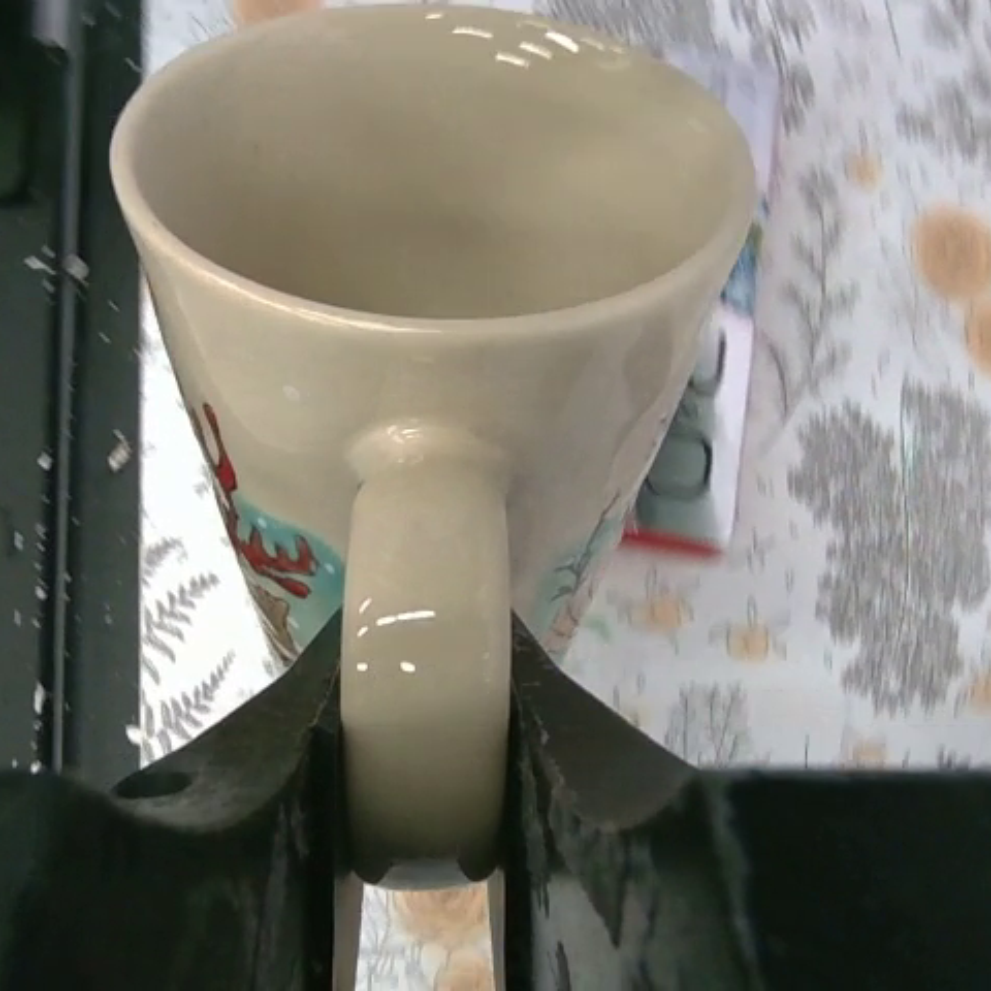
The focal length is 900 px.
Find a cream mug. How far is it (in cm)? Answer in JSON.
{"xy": [438, 190], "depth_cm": 17.3}
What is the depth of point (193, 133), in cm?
13.9
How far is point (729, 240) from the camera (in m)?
0.12
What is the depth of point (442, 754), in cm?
9.4
